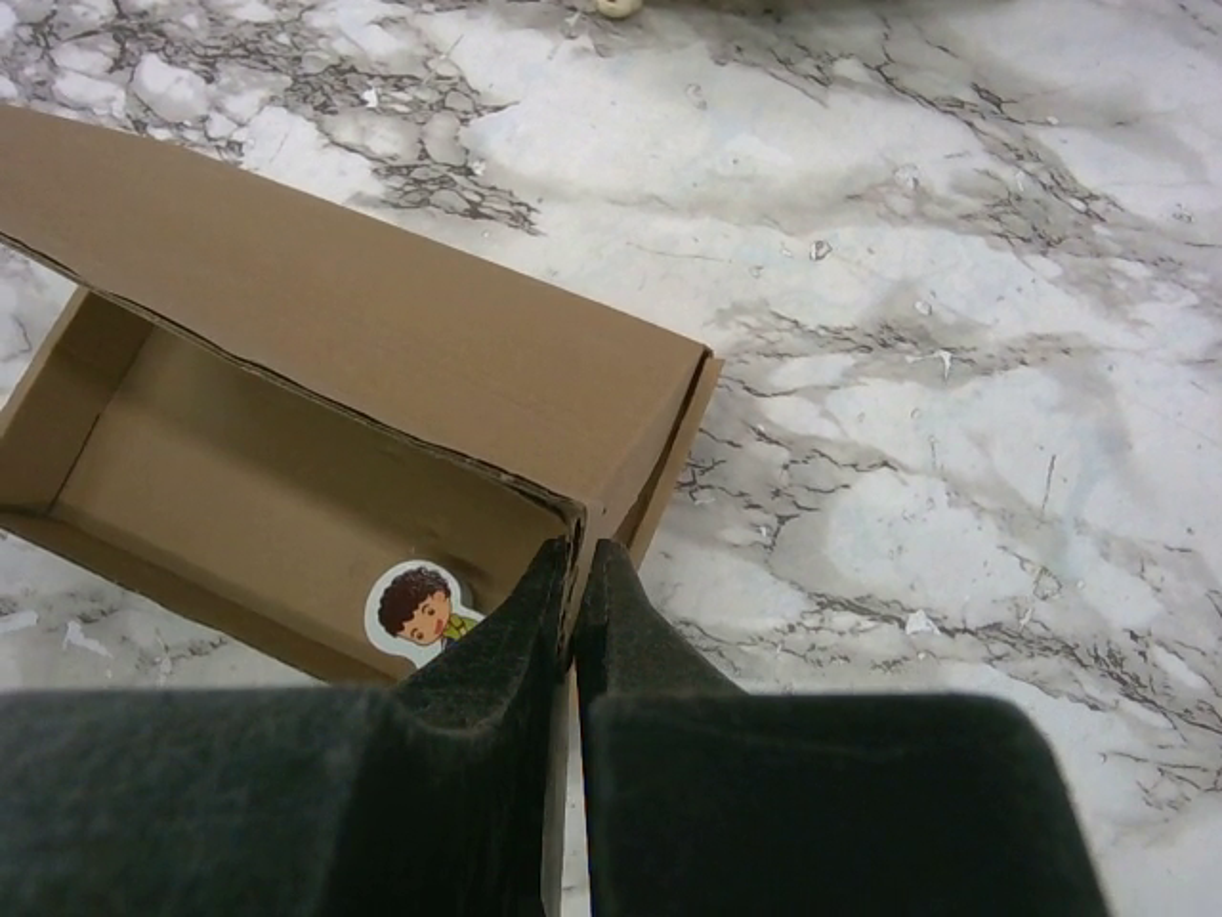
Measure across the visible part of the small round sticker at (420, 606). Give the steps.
True size ≈ 3.1 cm
Edge pixels: (372, 644), (455, 580)
Size in pixels = √((455 − 372)² + (644 − 580)²) = 105 px
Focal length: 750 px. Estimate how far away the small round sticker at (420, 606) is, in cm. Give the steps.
Depth = focal length × true size / size in pixels = 750 × 3.1 / 105 = 22.1 cm
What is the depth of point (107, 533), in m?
0.254
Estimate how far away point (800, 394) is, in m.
0.258
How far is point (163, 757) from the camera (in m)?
0.032
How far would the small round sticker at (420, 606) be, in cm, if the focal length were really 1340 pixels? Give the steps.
Depth = focal length × true size / size in pixels = 1340 × 3.1 / 105 = 39.6 cm
